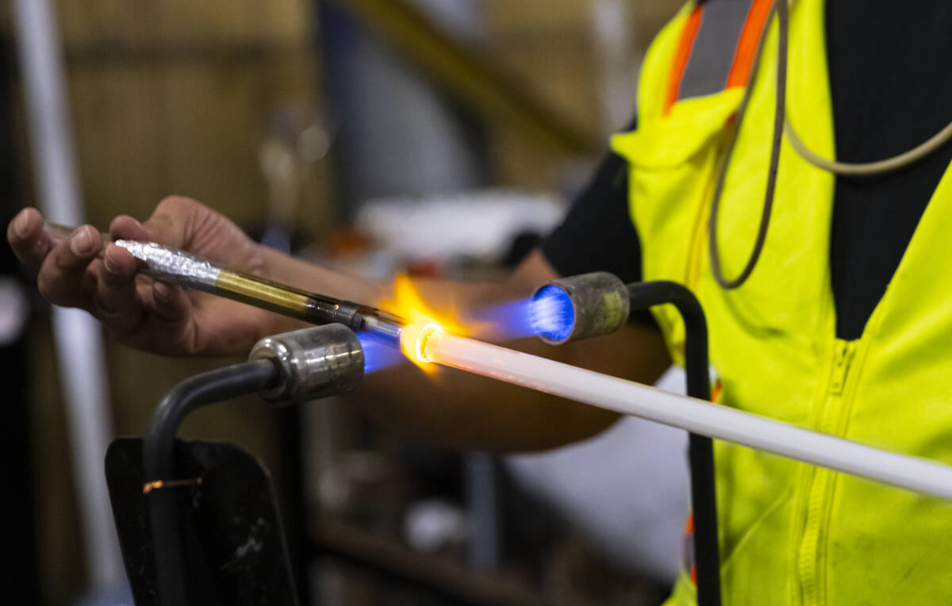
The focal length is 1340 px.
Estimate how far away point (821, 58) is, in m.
0.996
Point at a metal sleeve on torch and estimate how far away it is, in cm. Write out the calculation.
Pixel: (312, 362)
Opposite edges: (249, 359), (362, 354)
Apparent size = √((362 - 249)² + (359 - 354)²) = 113 px
Real size ≈ 6.3 cm
Distance = focal length × real size / apparent size = 1340 × 6.3 / 113 = 74.7 cm
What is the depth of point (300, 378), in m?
0.737
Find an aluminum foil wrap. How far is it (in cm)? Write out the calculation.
Pixel: (173, 265)
Opposite edges: (113, 243), (216, 280)
Apparent size = √((216 - 113)² + (280 - 243)²) = 109 px
Real size ≈ 7.2 cm
Distance = focal length × real size / apparent size = 1340 × 7.2 / 109 = 88.5 cm
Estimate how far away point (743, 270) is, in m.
0.997
